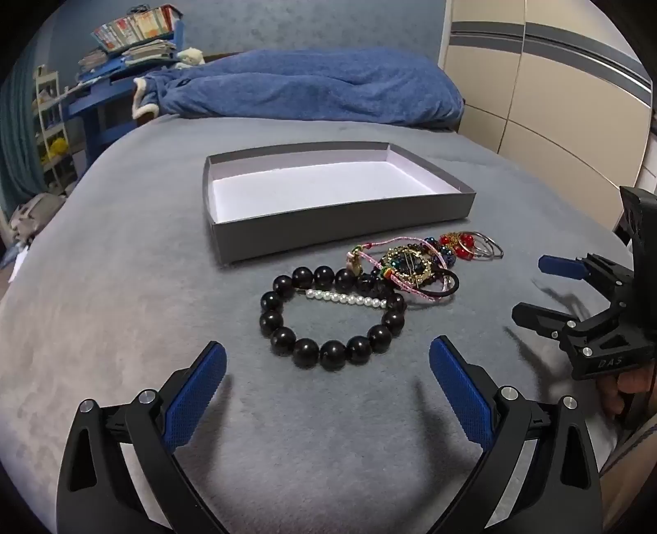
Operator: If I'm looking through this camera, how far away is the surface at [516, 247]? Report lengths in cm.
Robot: I'd estimate 25.3 cm.
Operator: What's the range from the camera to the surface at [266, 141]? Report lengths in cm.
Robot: I'd estimate 47.1 cm.
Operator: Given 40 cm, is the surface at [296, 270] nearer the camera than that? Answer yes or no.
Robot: yes
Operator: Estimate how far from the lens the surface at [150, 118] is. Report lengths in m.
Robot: Looks like 0.633 m.
